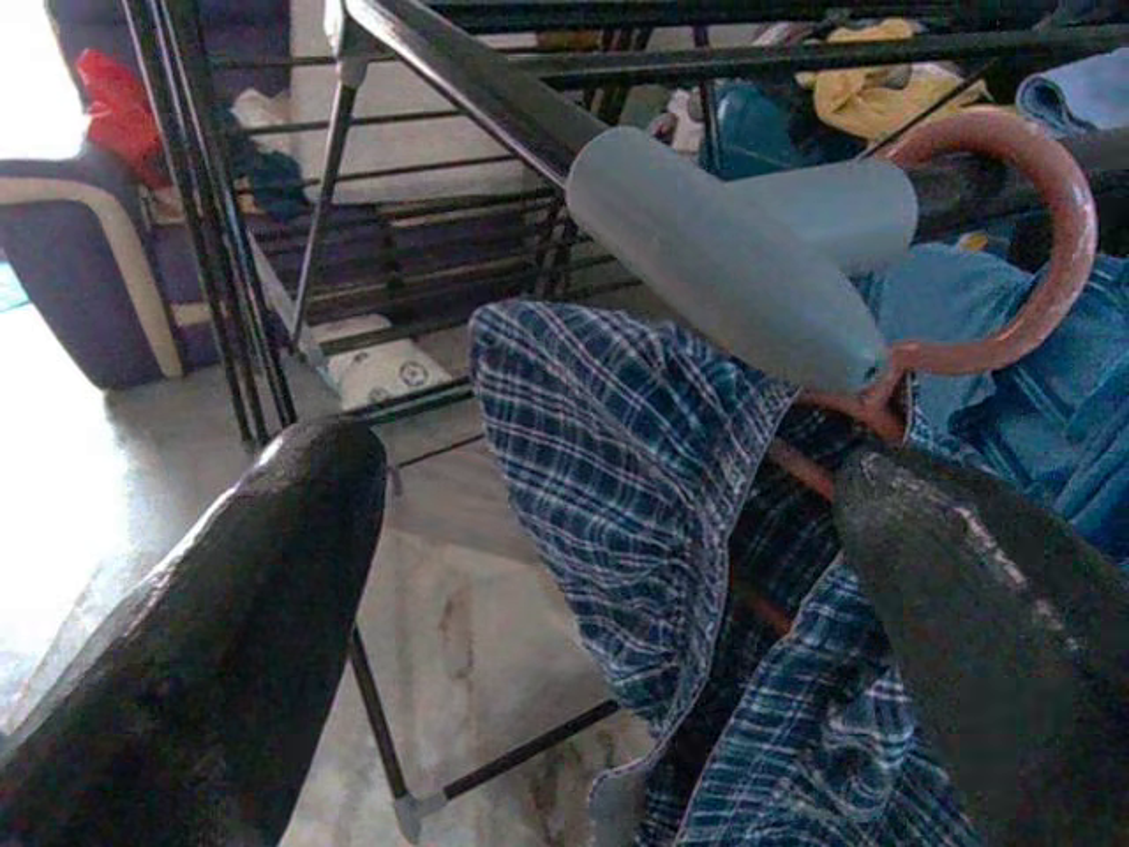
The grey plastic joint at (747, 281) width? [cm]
2.2cm
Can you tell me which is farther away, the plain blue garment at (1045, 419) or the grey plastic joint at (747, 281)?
the plain blue garment
